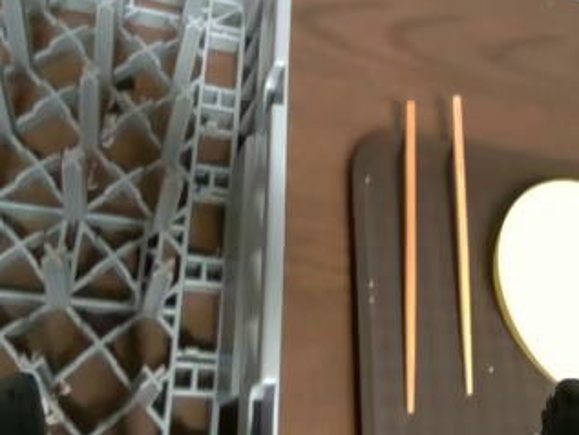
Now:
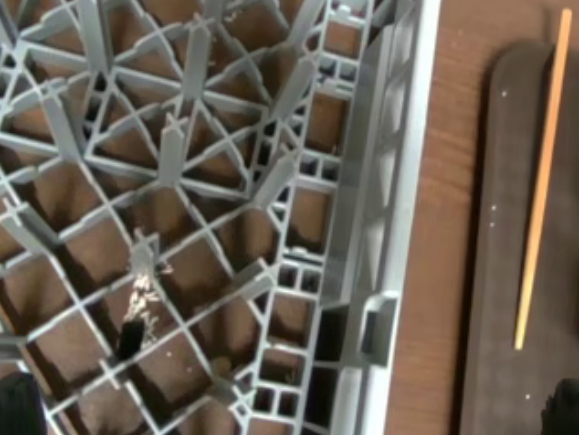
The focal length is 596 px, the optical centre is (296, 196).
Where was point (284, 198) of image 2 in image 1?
[172, 304]
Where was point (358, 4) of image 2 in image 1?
[225, 118]
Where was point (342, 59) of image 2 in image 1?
[215, 168]
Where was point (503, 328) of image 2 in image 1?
[394, 394]
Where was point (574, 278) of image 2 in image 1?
[451, 337]
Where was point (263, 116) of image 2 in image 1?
[146, 229]
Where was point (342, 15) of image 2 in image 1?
[211, 129]
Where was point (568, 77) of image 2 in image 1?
[420, 158]
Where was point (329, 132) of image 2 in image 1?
[211, 236]
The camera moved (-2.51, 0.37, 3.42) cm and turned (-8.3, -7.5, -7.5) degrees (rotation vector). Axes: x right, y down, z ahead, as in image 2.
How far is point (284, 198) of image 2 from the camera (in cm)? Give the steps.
In image 1: (172, 304)
Lens distortion: small
Corrected for the turn = (172, 304) rotated by (8.3, 7.5, 7.5) degrees = (246, 204)
Disparity in x = 246 - 284 = -38 px
Pixels from centre = 246 - 296 = -50 px
Depth = (focal length × move right - pixels from centre × move ahead) / disparity = (596 × (-2.51) - (-50) × 3.42) / (-38) = (-1495.96 - (-171)) / (-38) = -1324.96 / (-38) = 34.9 cm
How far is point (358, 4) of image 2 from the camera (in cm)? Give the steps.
In image 1: (225, 118)
Lens distortion: small
Corrected for the turn = (225, 118) rotated by (8.3, 7.5, 7.5) degrees = (319, 25)
Disparity in x = 319 - 358 = -39 px
Pixels from centre = 319 - 296 = 23 px
Depth = (focal length × move right - pixels from centre × move ahead) / disparity = (596 × (-2.51) - 23 × 3.42) / (-39) = (-1495.96 - 78.66) / (-39) = -1574.62 / (-39) = 40.4 cm
